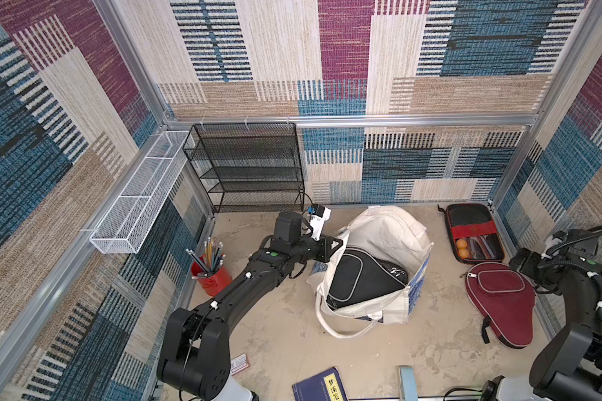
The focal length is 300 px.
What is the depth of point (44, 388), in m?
0.565
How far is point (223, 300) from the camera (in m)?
0.506
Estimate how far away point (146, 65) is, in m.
0.828
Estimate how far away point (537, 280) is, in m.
0.759
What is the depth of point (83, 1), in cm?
66.8
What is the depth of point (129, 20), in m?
0.749
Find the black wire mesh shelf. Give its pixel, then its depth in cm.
(238, 168), 111.3 cm
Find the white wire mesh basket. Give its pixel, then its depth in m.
(127, 225), 0.720 m
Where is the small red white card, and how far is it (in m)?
(243, 363), 0.835 m
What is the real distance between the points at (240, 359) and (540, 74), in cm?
119.8
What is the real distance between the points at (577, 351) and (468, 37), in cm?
78.0
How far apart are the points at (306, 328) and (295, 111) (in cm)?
68.2
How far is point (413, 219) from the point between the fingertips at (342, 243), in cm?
21.5
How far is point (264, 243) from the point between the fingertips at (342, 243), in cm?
23.9
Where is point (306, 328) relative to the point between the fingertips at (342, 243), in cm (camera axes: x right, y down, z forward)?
-11.0, 26.2, 6.6
